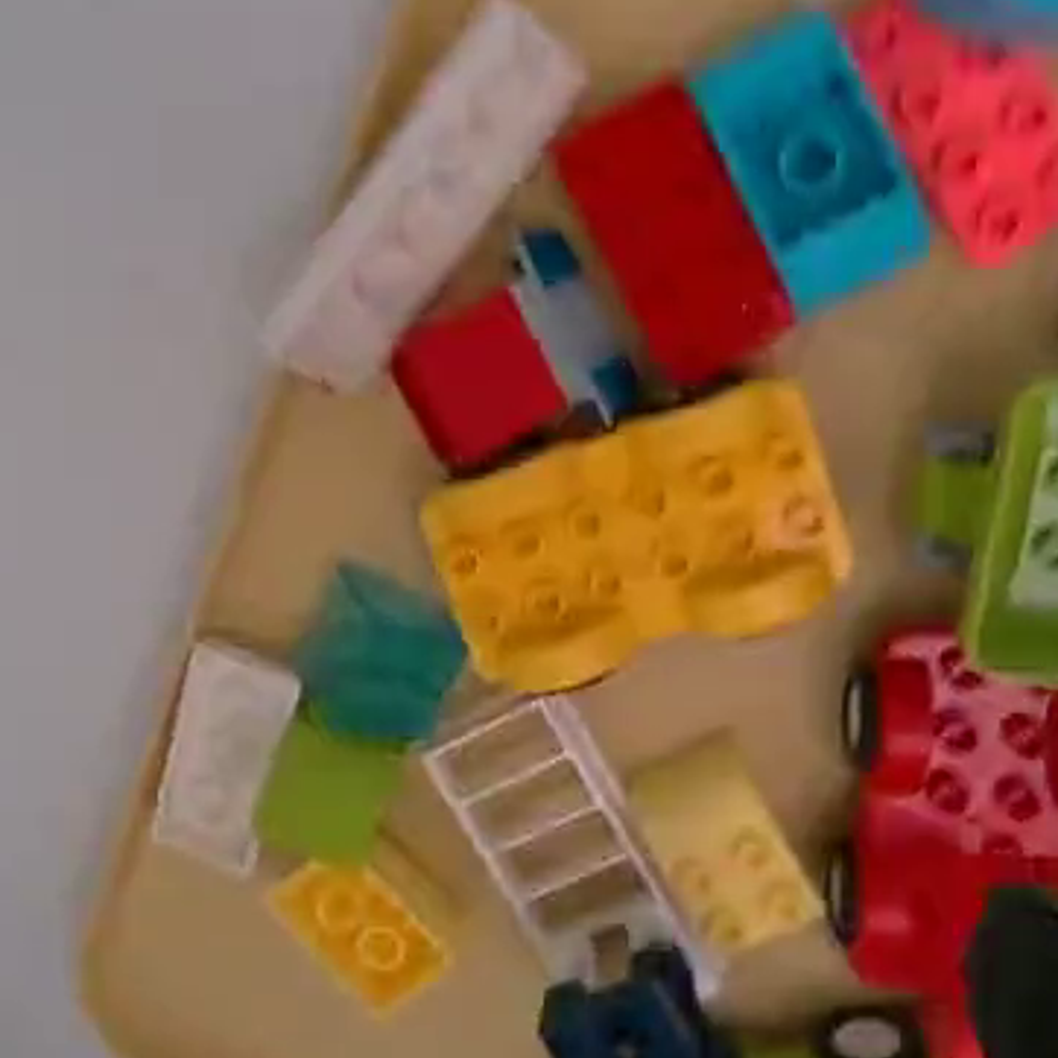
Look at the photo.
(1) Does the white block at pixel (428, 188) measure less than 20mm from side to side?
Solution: no
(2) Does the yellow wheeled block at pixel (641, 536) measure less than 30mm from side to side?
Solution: no
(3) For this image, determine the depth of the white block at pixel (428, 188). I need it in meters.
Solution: 0.274m
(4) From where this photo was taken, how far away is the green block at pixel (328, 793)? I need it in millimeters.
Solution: 311mm
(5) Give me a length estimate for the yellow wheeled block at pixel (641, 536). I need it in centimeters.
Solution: 9.5cm
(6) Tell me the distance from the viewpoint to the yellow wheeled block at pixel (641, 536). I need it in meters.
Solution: 0.275m
